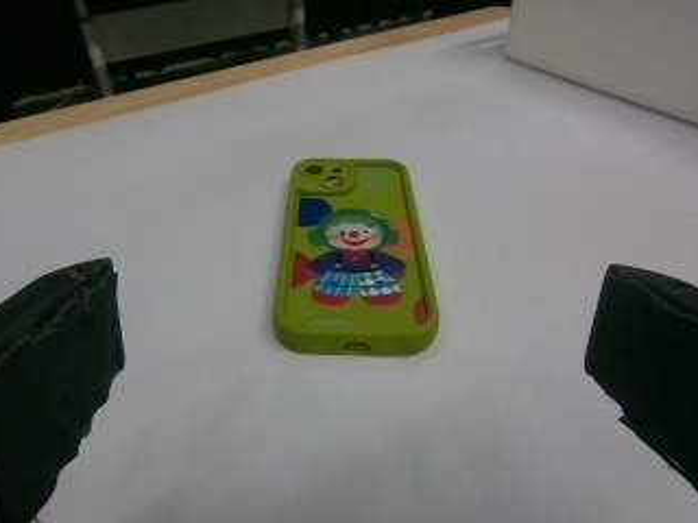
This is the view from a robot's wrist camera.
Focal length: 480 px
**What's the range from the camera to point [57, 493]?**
From the lens, point [57, 493] is about 16.1 centimetres away.

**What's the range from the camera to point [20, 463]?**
From the lens, point [20, 463] is about 6.1 centimetres away.

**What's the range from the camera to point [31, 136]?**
From the lens, point [31, 136] is about 39.5 centimetres away.

